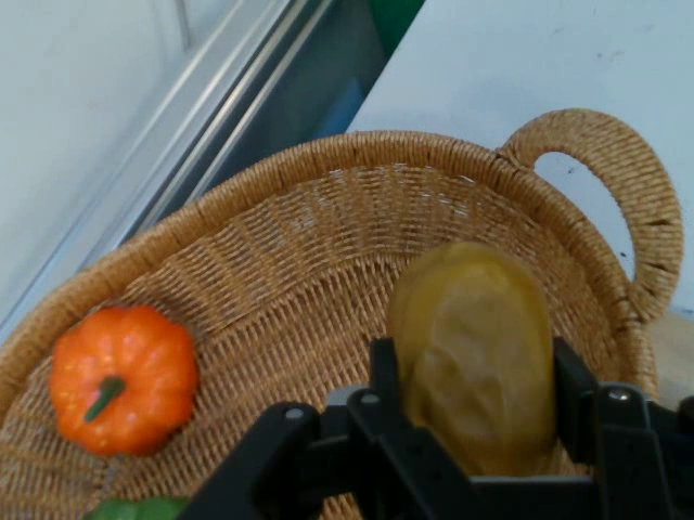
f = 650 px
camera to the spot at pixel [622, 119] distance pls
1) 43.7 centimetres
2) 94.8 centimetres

1

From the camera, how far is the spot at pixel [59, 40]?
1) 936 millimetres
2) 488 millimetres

2

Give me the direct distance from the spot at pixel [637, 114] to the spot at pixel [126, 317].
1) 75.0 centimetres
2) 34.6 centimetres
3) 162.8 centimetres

2

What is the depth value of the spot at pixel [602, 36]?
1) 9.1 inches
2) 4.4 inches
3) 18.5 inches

3

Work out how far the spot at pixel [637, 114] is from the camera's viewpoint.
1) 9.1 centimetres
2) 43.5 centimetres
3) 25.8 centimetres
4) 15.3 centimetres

2

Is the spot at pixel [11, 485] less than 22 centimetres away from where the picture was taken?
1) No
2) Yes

1

